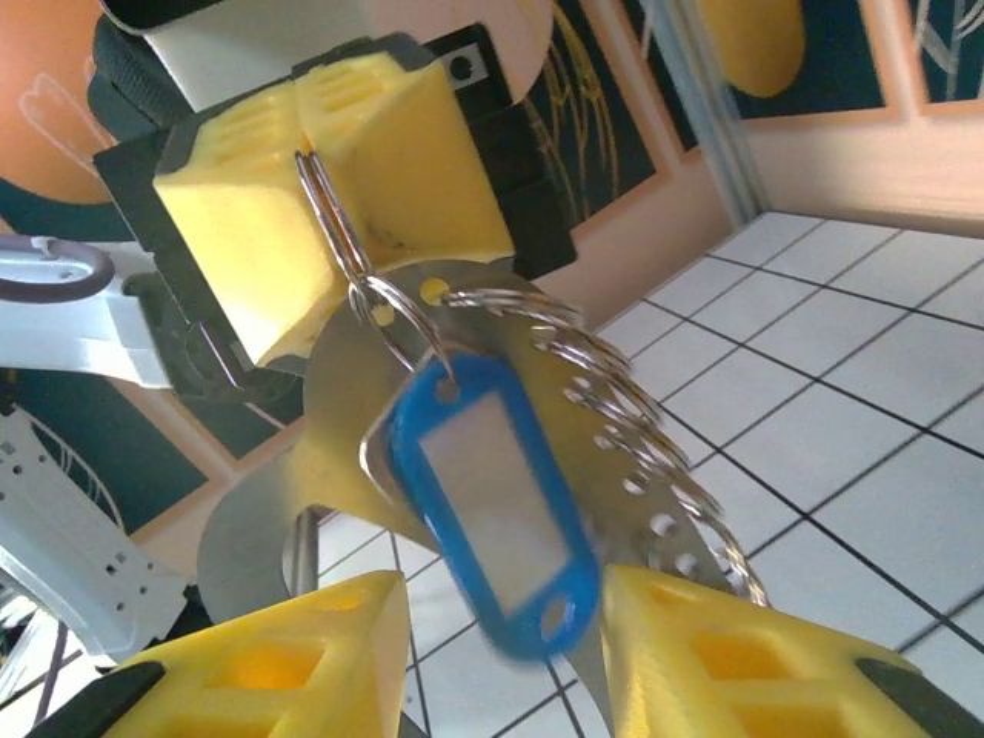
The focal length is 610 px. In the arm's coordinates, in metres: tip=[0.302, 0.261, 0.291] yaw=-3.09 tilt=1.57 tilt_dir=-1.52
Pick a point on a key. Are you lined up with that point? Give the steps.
Key: pixel (492, 508)
Spot straight below the gripper: (505, 599)
Offset right in the picture ≈ 0.006 m (as if seen from straight overhead; perspective puts the point's pixel left of the landing spot)
Offset up in the picture ≈ 0.003 m
Picture right, in the arm's axes = (cos(yaw), sin(yaw)) = (cos(-3.09), sin(-3.09)) = (-0.999, -0.052)
Picture up, in the arm's axes = (-sin(yaw), cos(yaw)) = (0.052, -0.999)
Move = offset right × picture right + offset up × picture up = 0.006 × (-0.999, -0.052) + 0.003 × (0.052, -0.999) = (-0.006, -0.003) m
Target = tip + move = (0.302, 0.261) + (-0.006, -0.003) = (0.296, 0.258) m
Distance to move = √((-0.006)² + (-0.003)²) = 0.007 m
Lined up (within 0.02 m)? 0.007 < 0.02, so yes
